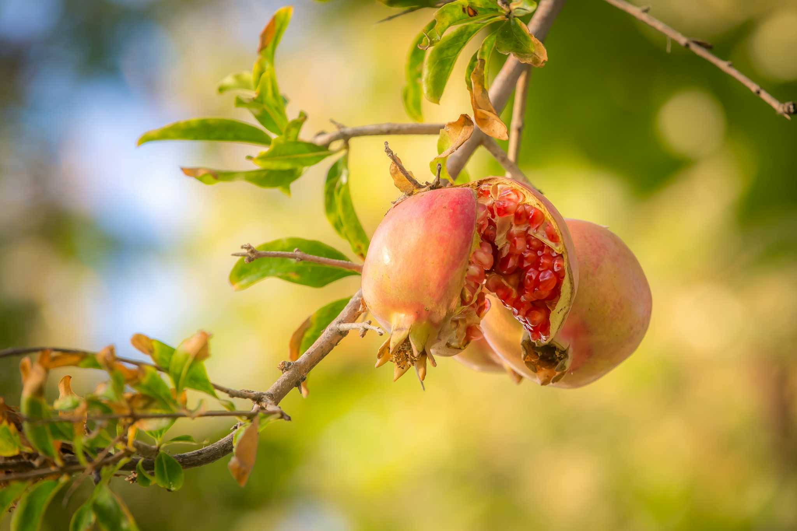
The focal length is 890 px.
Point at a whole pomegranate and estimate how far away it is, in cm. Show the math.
Location: (467, 267)
Opposite edges: (363, 298), (572, 244)
Size in the image = √((572 − 363)² + (298 − 244)²) = 216 px
True size ≈ 9.1 cm
Depth = focal length × true size ÷ size in the image = 890 × 9.1 ÷ 216 = 37.5 cm
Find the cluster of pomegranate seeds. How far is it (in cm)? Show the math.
Location: (513, 260)
Opposite edges: (501, 185), (532, 340)
Size in the image = √((532 − 501)² + (340 − 185)²) = 158 px
True size ≈ 7.2 cm
Depth = focal length × true size ÷ size in the image = 890 × 7.2 ÷ 158 = 40.6 cm
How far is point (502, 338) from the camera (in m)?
0.428
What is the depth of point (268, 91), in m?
0.496
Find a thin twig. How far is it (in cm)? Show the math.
Location: (139, 416)
Opposite edges: (25, 421), (251, 412)
Size in the image = √((251 − 25)² + (421 − 412)²) = 226 px
True size ≈ 8.5 cm
Depth = focal length × true size ÷ size in the image = 890 × 8.5 ÷ 226 = 33.5 cm
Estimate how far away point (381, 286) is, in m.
0.359
